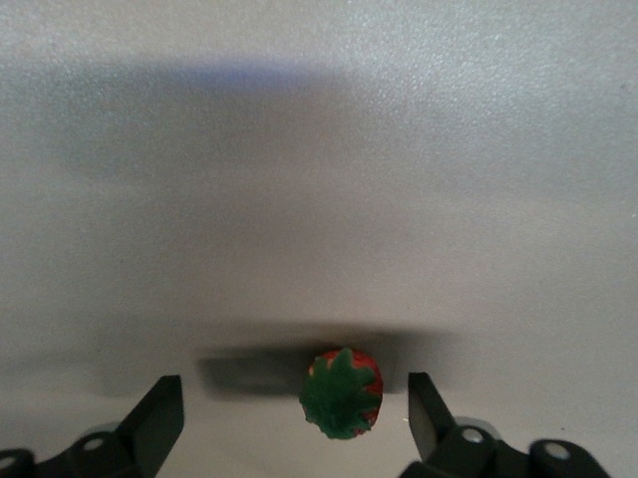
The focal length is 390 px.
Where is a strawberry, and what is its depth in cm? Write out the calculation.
Location: (342, 390)
Opposite edges: (330, 438), (352, 350)
Span in the image = √((352 - 330)² + (438 - 350)²) = 91 px
Physical span ≈ 3.2 cm
Distance = focal length × physical span / span in the image = 390 × 3.2 / 91 = 13.7 cm
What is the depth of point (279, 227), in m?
0.134
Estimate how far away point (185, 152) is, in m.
0.125
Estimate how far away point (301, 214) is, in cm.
13.2
